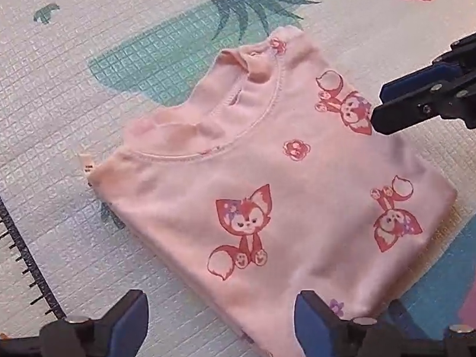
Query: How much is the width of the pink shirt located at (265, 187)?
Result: 18.9 centimetres
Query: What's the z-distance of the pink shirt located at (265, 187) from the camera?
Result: 27.4 centimetres
